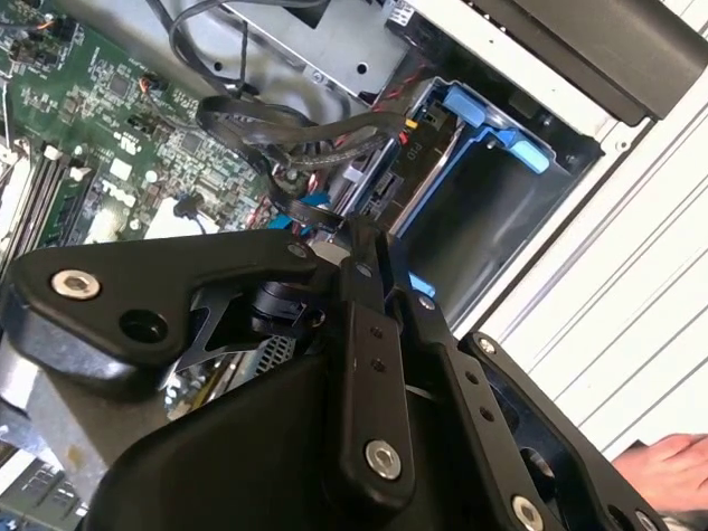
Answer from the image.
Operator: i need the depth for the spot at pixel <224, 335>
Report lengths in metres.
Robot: 0.104 m.
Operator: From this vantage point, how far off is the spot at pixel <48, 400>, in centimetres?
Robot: 6.5 cm.
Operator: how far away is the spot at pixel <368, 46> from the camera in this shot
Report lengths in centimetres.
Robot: 21.7 cm.
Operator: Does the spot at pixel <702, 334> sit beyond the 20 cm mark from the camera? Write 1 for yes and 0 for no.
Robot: 1
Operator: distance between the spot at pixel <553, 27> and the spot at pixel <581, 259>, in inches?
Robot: 9.5 in.
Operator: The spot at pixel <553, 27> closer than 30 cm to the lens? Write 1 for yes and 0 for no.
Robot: 1
